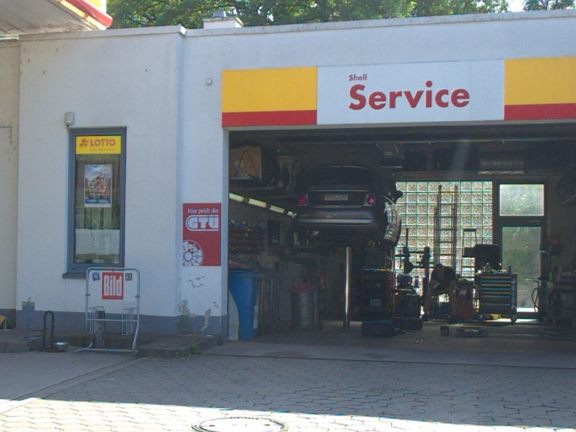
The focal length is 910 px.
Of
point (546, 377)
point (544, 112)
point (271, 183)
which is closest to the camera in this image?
point (546, 377)

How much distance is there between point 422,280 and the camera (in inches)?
863

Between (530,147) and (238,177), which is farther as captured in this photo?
(530,147)

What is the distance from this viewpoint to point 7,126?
1433 cm

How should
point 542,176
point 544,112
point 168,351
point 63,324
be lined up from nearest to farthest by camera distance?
1. point 168,351
2. point 544,112
3. point 63,324
4. point 542,176

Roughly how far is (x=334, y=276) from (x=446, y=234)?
279cm

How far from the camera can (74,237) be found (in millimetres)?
13794

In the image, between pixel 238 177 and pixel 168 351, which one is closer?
pixel 168 351

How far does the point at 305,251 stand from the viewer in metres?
20.1

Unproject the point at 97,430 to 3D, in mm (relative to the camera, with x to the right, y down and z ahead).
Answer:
(-1509, 1624, 7138)

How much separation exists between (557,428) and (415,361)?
4.05 metres

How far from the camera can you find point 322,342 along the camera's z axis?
1390 cm

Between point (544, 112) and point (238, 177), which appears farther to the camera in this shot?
point (238, 177)

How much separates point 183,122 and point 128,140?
876 millimetres

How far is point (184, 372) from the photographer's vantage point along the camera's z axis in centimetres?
1043

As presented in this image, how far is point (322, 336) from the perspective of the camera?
14888 mm

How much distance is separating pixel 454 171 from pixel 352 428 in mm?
14429

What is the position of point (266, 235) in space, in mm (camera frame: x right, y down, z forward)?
(-442, 373, 18417)

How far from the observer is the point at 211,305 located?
13.6 metres

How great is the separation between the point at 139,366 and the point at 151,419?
343 centimetres

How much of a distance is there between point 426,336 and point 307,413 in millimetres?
7746

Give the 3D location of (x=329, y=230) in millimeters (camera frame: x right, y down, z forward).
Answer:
(713, 235, 16003)

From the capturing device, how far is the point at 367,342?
1395 centimetres
